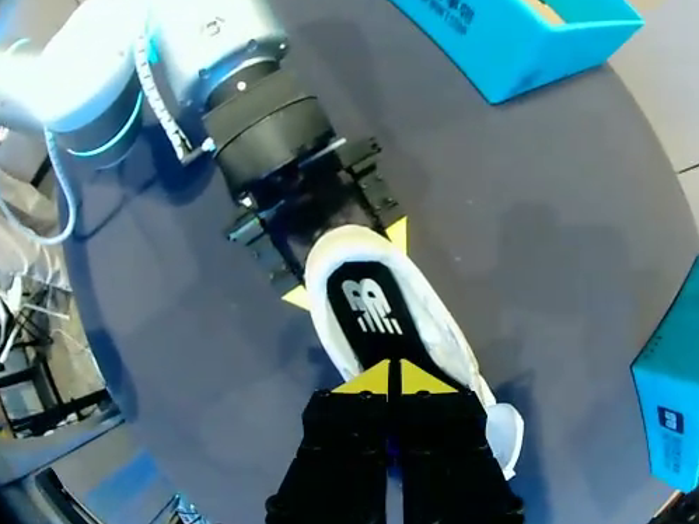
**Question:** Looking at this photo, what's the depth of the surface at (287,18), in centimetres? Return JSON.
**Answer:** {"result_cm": 31.1}

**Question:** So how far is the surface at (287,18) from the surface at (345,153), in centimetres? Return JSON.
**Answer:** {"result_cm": 30.2}

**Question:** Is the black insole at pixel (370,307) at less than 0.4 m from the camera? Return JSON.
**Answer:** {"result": true}

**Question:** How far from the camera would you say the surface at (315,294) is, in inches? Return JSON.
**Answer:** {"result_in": 7.4}

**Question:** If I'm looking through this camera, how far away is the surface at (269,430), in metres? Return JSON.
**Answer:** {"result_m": 0.278}

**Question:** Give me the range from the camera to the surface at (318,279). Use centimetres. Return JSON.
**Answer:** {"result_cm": 18.0}

